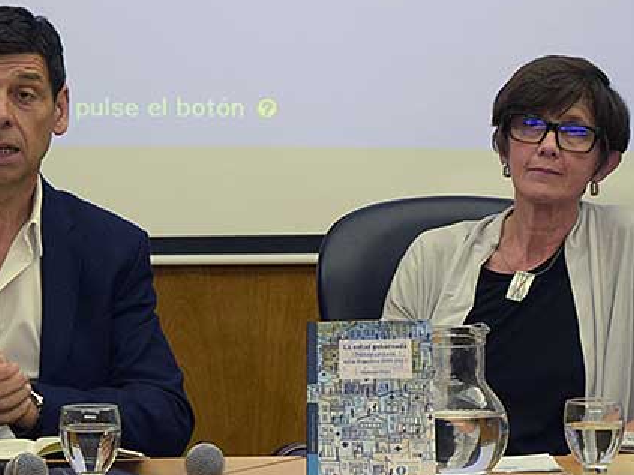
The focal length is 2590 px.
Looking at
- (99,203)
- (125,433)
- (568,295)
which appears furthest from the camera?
(99,203)

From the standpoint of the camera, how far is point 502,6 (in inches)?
250

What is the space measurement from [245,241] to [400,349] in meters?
3.08

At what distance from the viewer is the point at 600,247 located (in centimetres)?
504

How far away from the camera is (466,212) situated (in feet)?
17.3

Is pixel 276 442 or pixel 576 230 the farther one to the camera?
pixel 276 442

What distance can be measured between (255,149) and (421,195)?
423mm

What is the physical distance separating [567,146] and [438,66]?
1418mm

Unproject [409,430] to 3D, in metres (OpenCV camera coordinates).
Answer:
(0.12, 0.24, 3.25)

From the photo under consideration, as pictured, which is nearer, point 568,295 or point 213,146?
point 568,295

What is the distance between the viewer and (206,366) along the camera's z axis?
640 centimetres

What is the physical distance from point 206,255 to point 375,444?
3.07 metres

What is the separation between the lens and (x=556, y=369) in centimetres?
491

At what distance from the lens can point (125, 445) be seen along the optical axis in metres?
4.23

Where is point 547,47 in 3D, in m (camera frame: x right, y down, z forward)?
(0.56, -0.47, 6.35)

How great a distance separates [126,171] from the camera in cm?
625

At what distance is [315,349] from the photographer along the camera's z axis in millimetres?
3275

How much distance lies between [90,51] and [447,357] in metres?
2.88

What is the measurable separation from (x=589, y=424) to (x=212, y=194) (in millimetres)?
2977

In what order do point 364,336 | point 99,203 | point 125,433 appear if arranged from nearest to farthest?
point 364,336 → point 125,433 → point 99,203

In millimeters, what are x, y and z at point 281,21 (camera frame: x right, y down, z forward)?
(-87, -524, 6297)

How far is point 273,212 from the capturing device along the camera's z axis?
6.32 meters

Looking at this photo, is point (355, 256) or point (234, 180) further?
point (234, 180)
